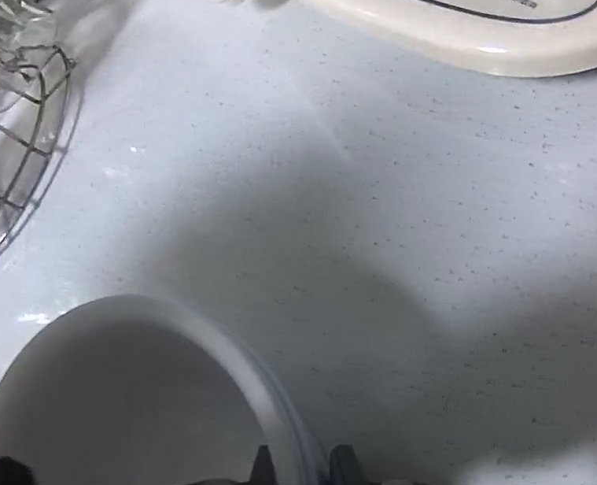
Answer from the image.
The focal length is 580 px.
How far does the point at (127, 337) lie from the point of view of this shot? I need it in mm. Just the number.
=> 155
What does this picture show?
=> A close view of a pale speckled surface with a white round container, part of a wire rack or basket, and the edge of a cream-coloured item with a dark line on it.
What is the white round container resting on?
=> A pale speckled surface
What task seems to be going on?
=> The gripper seems to be picking up or placing a white round container.
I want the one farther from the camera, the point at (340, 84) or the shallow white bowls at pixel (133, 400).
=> point at (340, 84)
